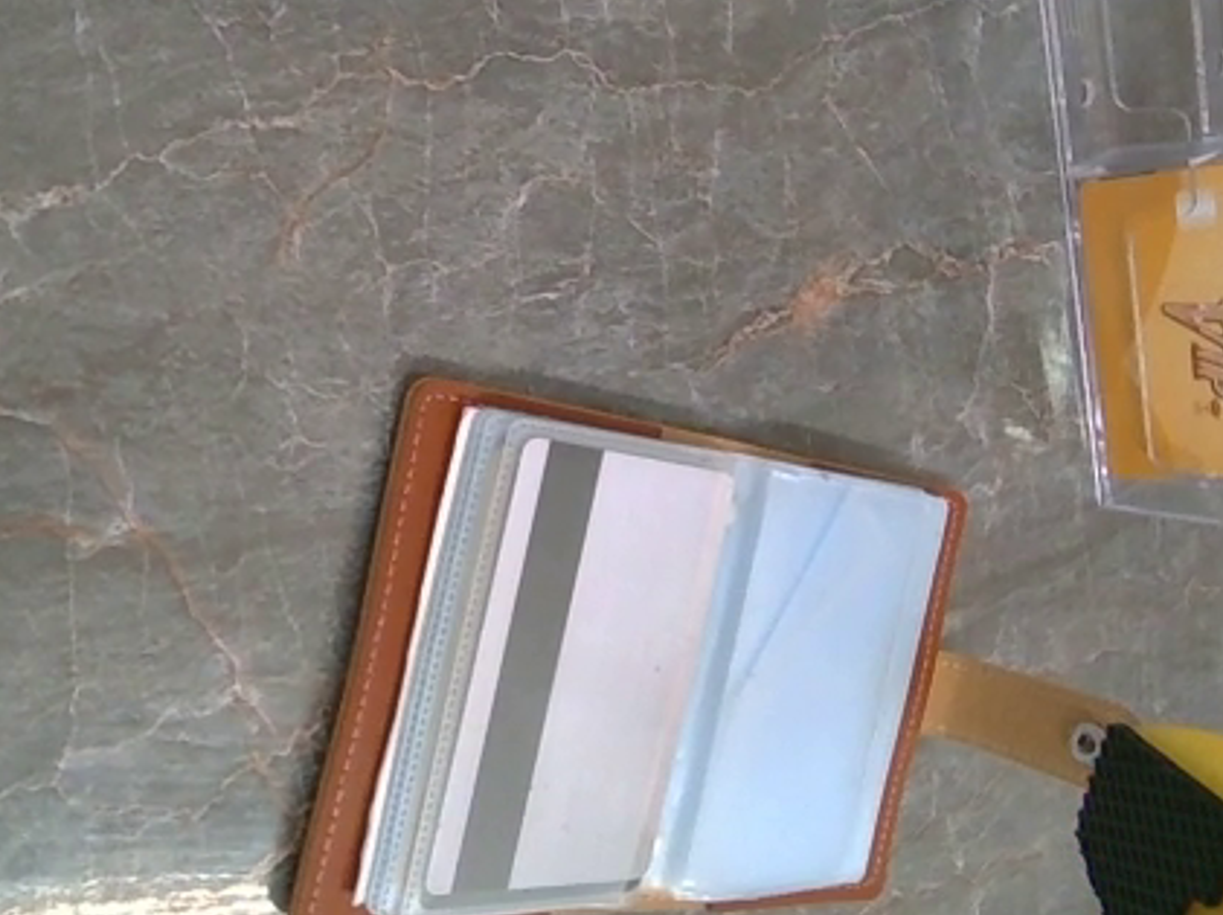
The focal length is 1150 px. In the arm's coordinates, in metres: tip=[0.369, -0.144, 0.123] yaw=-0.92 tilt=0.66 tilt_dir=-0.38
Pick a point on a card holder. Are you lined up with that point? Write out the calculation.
Card holder: at (469, 527)
Going straight down, the gripper lands at: (154, 500)
Offset right in the picture ~ 0.054 m
Offset up in the picture ~ -0.011 m
Picture right, in the arm's axes = (cos(yaw), sin(yaw)) = (cos(-0.92), sin(-0.92)) = (0.606, -0.796)
Picture up, in the arm's axes = (-sin(yaw), cos(yaw)) = (0.796, 0.606)
Move = offset right * picture right + offset up * picture up = 0.054 * (0.606, -0.796) + (-0.011) * (0.796, 0.606) = (0.024, -0.050) m
New position = tip + move = (0.369, -0.144) + (0.024, -0.050) = (0.393, -0.194) m
Length of the move = sqrt(0.024**2 + (-0.050)**2) = 0.055 m
Lined up (within 0.02 m)? 0.055 >= 0.02, so no
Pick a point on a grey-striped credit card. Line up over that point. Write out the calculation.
Grey-striped credit card: at (585, 672)
Going straight down, the gripper lands at: (154, 500)
Offset right in the picture ~ 0.078 m
Offset up in the picture ~ -0.043 m
Picture right, in the arm's axes = (cos(yaw), sin(yaw)) = (cos(-0.92), sin(-0.92)) = (0.606, -0.796)
Picture up, in the arm's axes = (-sin(yaw), cos(yaw)) = (0.796, 0.606)
Move = offset right * picture right + offset up * picture up = 0.078 * (0.606, -0.796) + (-0.043) * (0.796, 0.606) = (0.013, -0.088) m
New position = tip + move = (0.369, -0.144) + (0.013, -0.088) = (0.382, -0.232) m
Length of the move = sqrt(0.013**2 + (-0.088)**2) = 0.089 m
Lined up already (within 0.02 m)? 0.089 >= 0.02, so no
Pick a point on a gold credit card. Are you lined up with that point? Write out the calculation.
Gold credit card: at (1215, 352)
Going straight down, the gripper lands at: (154, 500)
Offset right in the picture ~ 0.262 m
Offset up in the picture ~ 0.007 m
Picture right, in the arm's axes = (cos(yaw), sin(yaw)) = (cos(-0.92), sin(-0.92)) = (0.606, -0.796)
Picture up, in the arm's axes = (-sin(yaw), cos(yaw)) = (0.796, 0.606)
Move = offset right * picture right + offset up * picture up = 0.262 * (0.606, -0.796) + 0.007 * (0.796, 0.606) = (0.164, -0.204) m
New position = tip + move = (0.369, -0.144) + (0.164, -0.204) = (0.533, -0.348) m
Length of the move = sqrt(0.164**2 + (-0.204)**2) = 0.262 m
Lined up (within 0.02 m)? 0.262 >= 0.02, so no
